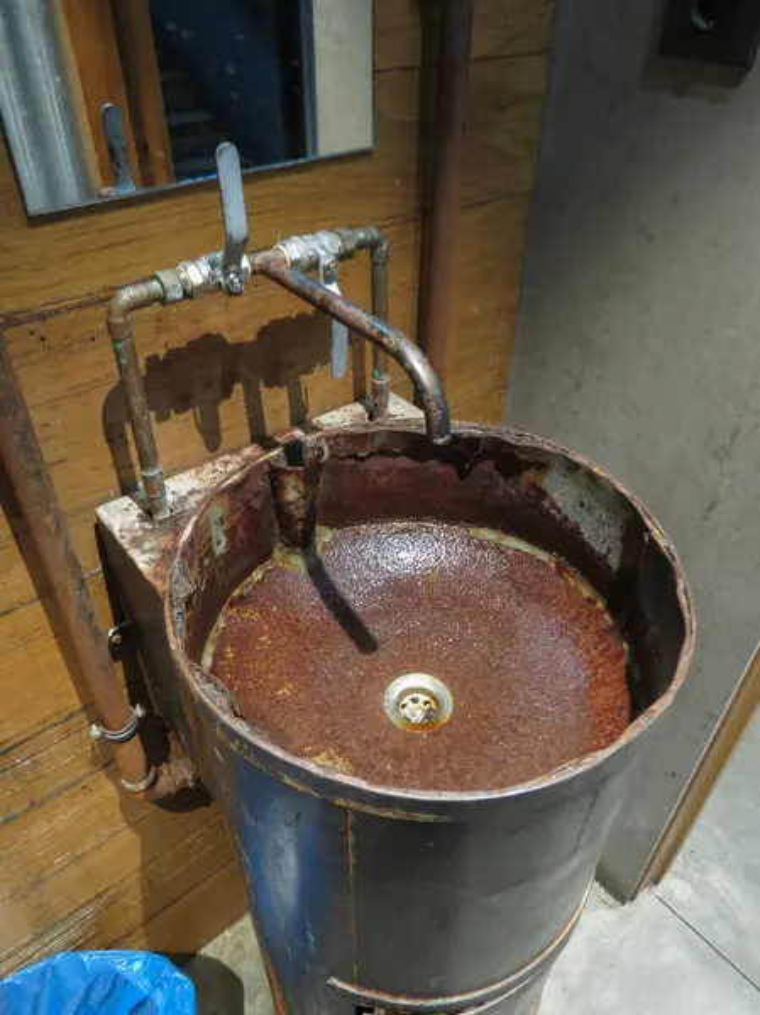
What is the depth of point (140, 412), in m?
0.730
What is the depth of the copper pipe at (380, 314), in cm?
89.0
